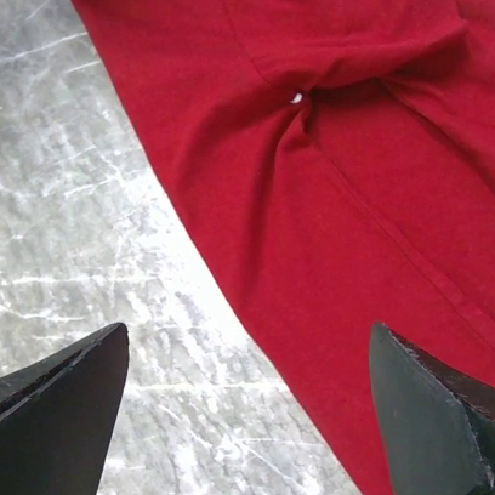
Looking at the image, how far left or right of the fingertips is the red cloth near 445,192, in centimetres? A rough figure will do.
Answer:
Around 11 centimeters right.
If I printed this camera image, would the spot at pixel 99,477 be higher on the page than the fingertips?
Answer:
No.
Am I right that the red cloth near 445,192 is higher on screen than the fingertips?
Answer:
Yes.
